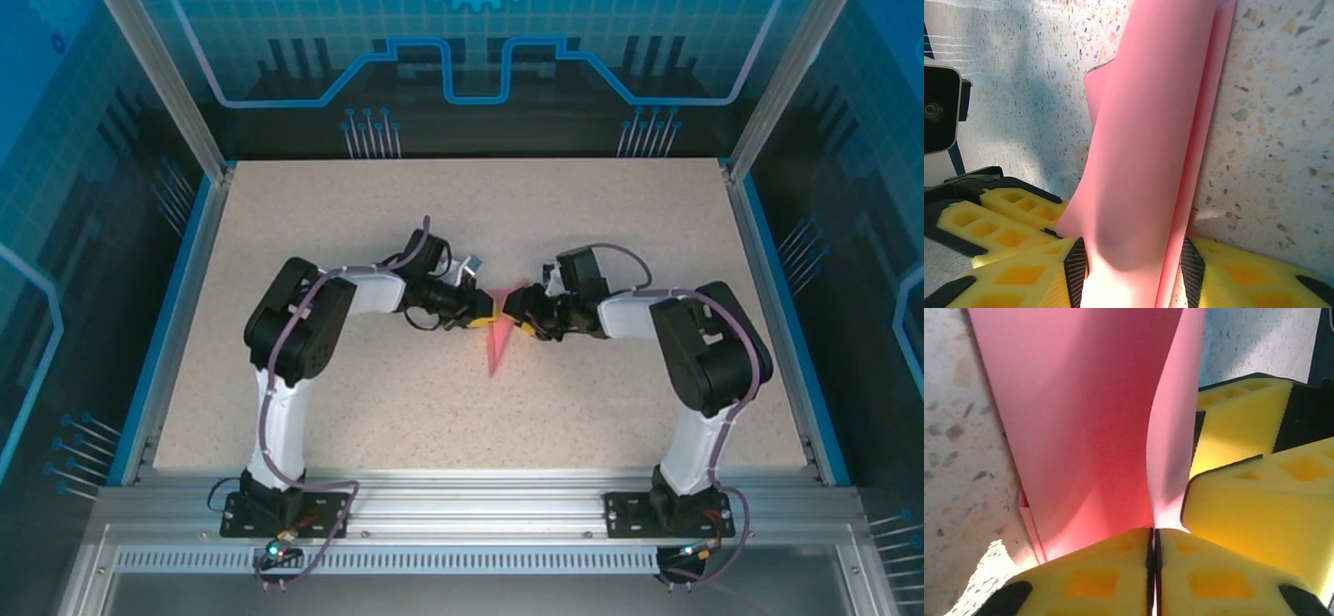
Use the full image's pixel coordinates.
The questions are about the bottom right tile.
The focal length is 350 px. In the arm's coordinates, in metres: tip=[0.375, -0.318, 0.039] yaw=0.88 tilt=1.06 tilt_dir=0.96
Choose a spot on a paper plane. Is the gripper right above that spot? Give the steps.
Paper plane: at (1087, 363)
Where the gripper would land: (1093, 519)
Gap right in the picture ≈ 0.003 m
Gap up in the picture ≈ 0.047 m
Picture right, in the arm's axes = (cos(yaw), sin(yaw)) = (cos(0.88), sin(0.88)) = (0.637, 0.771)
Picture up, in the arm's axes = (-sin(yaw), cos(yaw)) = (-0.771, 0.637)
Move = gap right × picture right + gap up × picture up = 0.003 × (0.637, 0.771) + 0.047 × (-0.771, 0.637) = (-0.034, 0.032) m
Goal = tip + move = (0.375, -0.318) + (-0.034, 0.032) = (0.341, -0.286) m
Distance to move = √((-0.034)² + 0.032²) = 0.047 m
Lined up (within 0.02 m)? 0.047 ≥ 0.02, so no
